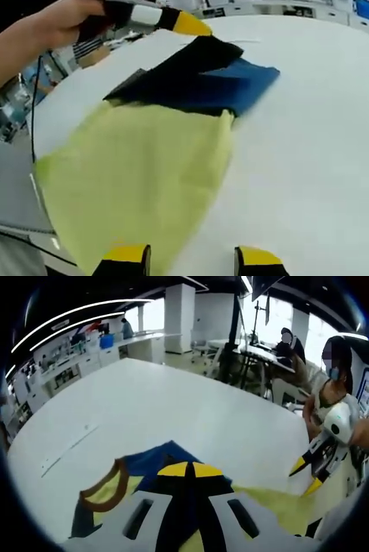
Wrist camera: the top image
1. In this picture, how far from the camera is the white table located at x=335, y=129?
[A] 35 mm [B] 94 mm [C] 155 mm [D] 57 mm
C
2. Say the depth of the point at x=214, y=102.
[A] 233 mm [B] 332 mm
A
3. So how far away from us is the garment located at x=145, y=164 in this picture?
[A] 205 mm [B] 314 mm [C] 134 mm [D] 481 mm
A
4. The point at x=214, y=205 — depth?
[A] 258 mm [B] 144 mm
B
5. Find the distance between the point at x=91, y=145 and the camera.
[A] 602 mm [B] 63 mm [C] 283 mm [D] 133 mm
C
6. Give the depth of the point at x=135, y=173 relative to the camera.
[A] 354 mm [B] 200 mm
B
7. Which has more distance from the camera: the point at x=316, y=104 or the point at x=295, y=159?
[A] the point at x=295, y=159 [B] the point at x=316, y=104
B
